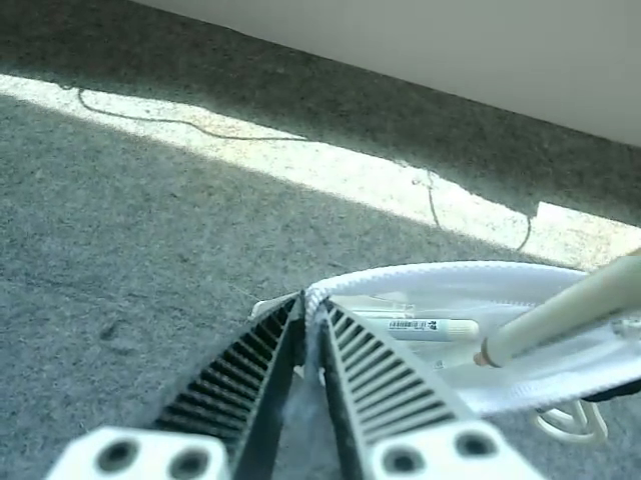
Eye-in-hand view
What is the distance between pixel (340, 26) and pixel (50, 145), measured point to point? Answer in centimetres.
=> About 27.4 centimetres.
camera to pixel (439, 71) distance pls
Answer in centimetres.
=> About 45.7 centimetres.
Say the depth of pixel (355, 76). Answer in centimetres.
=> About 45.7 centimetres.
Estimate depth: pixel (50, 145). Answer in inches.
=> About 13.7 inches.
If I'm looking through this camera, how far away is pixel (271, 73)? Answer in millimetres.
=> About 435 millimetres.
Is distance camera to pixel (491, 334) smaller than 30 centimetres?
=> Yes.
